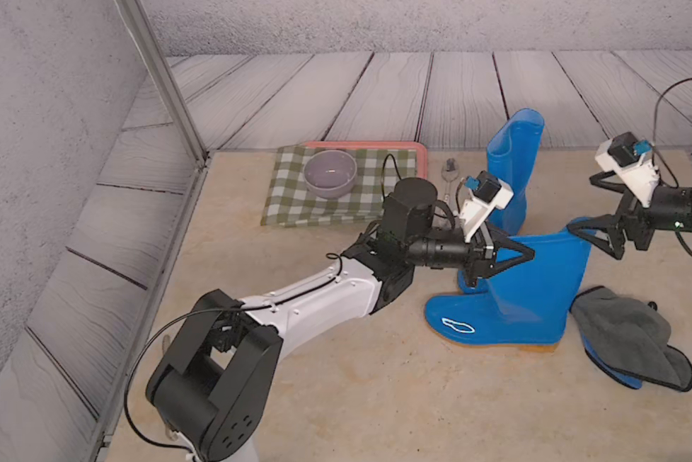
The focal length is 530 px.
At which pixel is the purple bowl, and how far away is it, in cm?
(326, 174), 114.2 cm
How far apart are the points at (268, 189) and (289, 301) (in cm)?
66.0
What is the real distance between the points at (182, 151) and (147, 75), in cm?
20.6
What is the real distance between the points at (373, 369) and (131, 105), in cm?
66.3
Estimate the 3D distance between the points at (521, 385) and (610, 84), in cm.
65.3
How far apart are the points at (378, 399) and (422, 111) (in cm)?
61.1
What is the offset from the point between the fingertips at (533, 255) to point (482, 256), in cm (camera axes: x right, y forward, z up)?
-7.9, -5.6, 0.5
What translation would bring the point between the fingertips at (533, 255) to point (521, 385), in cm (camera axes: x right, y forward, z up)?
0.7, 12.7, -23.0
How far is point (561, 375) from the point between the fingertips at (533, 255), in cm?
27.1
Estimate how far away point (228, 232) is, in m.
1.093
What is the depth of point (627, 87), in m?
1.155
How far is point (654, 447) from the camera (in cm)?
82.3
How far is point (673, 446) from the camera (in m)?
0.826
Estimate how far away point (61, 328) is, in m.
0.801
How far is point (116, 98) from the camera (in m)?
0.957
